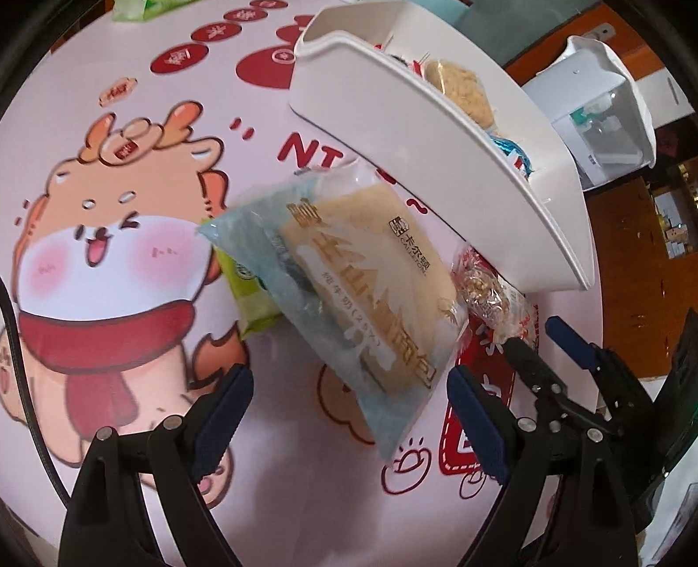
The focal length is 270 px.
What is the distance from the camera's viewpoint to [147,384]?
0.351ft

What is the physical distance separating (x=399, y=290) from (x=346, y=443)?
9.8 centimetres

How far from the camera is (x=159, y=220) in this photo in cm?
12.6

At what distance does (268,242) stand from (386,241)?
0.07 metres

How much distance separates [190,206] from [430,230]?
0.17 m

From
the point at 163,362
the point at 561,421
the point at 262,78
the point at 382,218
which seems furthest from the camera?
the point at 262,78

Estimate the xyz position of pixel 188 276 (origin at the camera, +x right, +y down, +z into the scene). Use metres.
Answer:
(-0.087, -0.005, 0.129)

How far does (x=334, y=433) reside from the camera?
14.3 cm

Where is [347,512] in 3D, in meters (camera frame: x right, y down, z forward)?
(-0.001, 0.153, 0.133)

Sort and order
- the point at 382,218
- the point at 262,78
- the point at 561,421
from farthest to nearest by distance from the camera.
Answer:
1. the point at 262,78
2. the point at 382,218
3. the point at 561,421

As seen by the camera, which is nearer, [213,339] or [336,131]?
[213,339]

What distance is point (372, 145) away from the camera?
0.577ft

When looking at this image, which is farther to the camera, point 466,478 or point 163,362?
point 466,478

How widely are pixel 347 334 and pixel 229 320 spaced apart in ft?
0.23

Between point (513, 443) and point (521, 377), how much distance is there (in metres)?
0.09

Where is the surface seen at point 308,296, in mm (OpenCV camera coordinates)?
(-16, 5, 104)

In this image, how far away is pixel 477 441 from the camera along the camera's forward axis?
2.98 inches

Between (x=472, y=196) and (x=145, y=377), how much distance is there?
233 mm

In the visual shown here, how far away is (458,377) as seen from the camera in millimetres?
99

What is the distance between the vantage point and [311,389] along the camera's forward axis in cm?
14.4

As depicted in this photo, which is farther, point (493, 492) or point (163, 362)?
point (493, 492)

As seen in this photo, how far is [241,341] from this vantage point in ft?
0.44

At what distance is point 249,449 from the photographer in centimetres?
12.2
